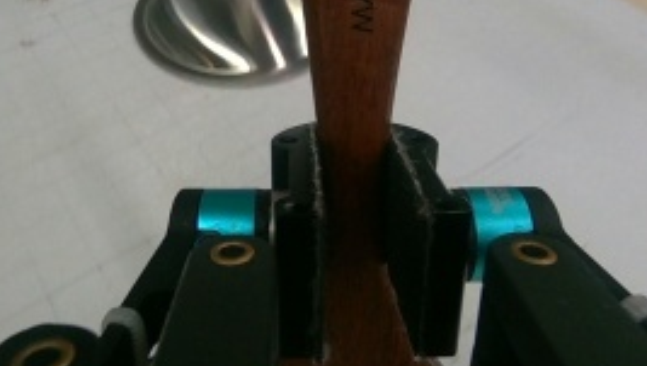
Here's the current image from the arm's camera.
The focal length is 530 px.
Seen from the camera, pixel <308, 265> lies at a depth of 7.8 cm.
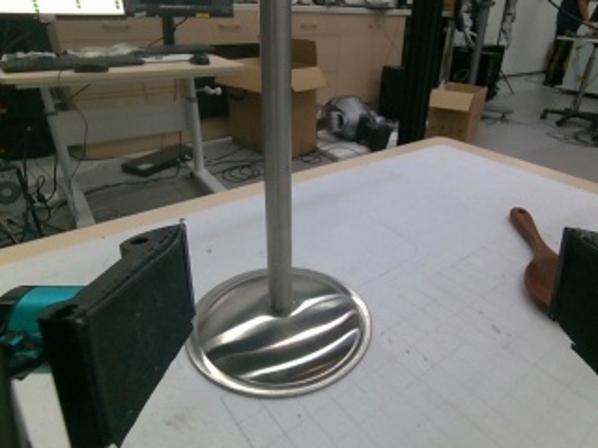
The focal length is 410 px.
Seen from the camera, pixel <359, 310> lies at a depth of 34.2 cm.
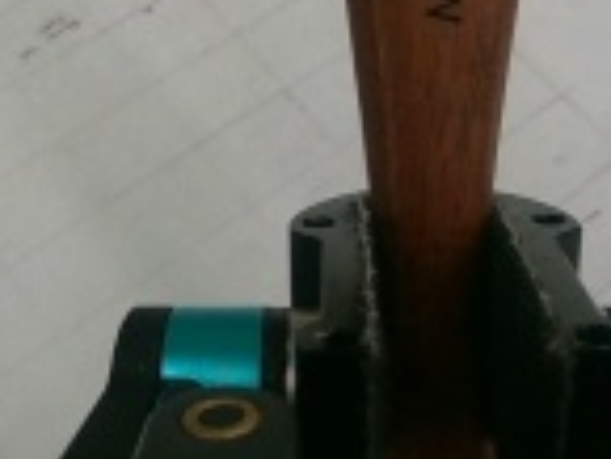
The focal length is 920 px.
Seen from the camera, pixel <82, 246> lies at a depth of 18.8 cm.
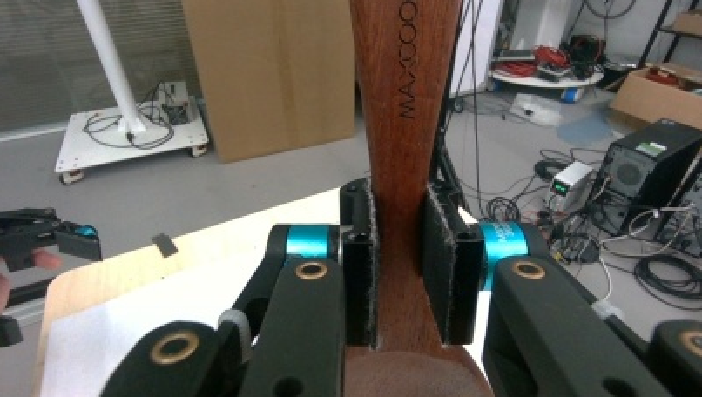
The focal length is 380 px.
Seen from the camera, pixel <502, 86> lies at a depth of 269.5 cm.
